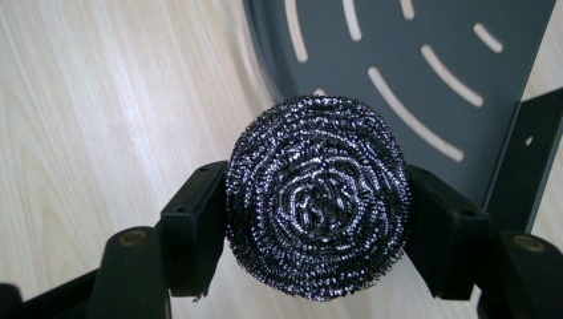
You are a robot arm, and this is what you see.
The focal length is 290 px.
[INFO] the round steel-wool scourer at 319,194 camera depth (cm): 6.7
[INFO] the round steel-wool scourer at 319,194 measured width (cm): 4.5
